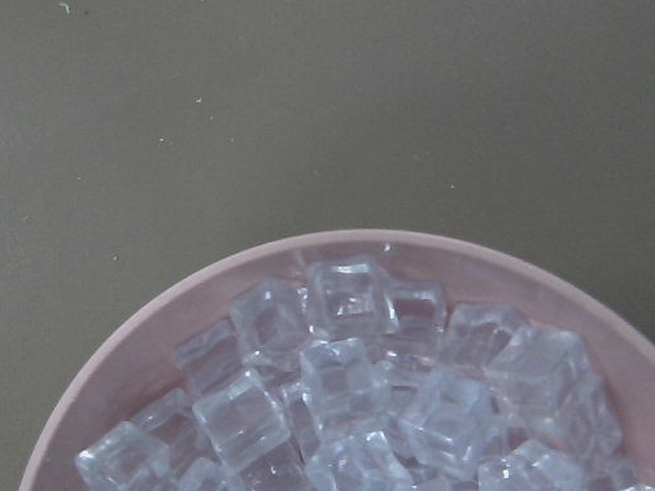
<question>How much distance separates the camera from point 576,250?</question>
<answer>25.3 cm.</answer>
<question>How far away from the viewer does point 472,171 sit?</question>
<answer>26.2 cm.</answer>
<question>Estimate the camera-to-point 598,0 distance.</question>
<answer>26.4 cm.</answer>
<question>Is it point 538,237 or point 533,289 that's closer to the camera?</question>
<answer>Point 533,289.</answer>
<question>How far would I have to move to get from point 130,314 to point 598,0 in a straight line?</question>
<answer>24.9 cm.</answer>
